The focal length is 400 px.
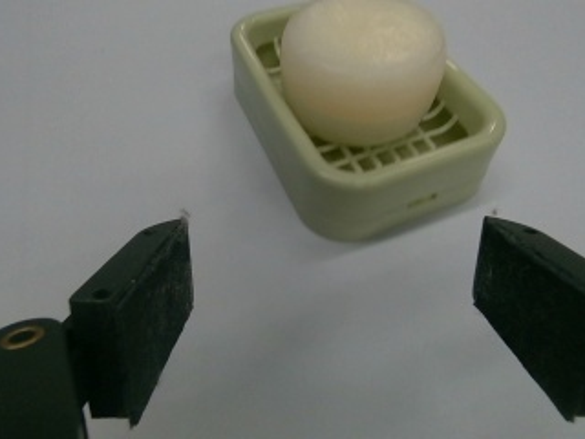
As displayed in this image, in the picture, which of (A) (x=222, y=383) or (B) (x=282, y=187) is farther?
(B) (x=282, y=187)

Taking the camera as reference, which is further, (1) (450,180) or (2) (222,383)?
(1) (450,180)

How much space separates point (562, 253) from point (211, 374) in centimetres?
10.5

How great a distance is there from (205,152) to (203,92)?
0.044 metres

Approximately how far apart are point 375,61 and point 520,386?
121 millimetres

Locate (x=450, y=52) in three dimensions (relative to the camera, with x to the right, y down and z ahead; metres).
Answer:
(0.092, -0.098, 0.230)

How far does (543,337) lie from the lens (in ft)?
0.249

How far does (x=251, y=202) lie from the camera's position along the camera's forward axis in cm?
16.9

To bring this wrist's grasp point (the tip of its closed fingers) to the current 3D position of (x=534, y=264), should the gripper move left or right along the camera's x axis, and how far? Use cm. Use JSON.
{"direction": "right", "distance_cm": 3.8}

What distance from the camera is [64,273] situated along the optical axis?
0.151m

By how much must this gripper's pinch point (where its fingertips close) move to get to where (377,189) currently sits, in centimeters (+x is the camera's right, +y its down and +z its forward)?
(2.0, -1.8, 2.5)

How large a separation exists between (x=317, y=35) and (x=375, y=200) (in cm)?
6.7

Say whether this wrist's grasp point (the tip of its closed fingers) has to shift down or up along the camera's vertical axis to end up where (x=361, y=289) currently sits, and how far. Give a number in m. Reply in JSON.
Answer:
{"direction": "down", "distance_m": 0.018}

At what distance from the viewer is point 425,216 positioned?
165 mm

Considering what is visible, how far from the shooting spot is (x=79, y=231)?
0.531ft

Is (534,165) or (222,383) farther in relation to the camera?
(534,165)

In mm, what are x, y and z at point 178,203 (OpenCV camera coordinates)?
(-49, -7, 169)

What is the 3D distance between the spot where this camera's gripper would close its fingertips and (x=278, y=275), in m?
0.042

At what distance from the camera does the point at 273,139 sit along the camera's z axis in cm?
16.7

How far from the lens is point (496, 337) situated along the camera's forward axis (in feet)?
0.444

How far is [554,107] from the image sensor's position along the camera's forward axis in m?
0.202

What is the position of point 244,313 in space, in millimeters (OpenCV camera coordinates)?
(-17, 34, 141)

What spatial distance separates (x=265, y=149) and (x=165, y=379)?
4.12 inches

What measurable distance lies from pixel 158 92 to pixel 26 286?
116 millimetres

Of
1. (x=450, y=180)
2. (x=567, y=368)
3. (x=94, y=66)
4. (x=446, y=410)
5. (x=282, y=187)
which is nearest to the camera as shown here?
(x=567, y=368)

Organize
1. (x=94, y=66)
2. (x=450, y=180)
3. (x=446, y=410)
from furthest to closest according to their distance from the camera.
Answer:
(x=94, y=66) → (x=450, y=180) → (x=446, y=410)

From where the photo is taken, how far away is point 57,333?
0.200 ft
